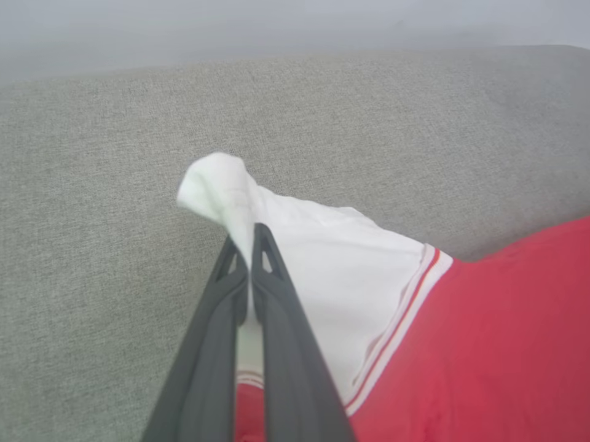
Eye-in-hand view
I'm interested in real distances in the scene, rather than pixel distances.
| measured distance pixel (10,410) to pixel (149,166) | 156 millimetres. |
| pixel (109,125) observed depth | 206 millimetres. |
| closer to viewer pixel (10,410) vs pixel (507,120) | Pixel (10,410). |
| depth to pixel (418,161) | 260 millimetres. |
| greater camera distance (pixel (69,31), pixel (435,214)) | Pixel (69,31). |
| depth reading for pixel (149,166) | 200 millimetres. |
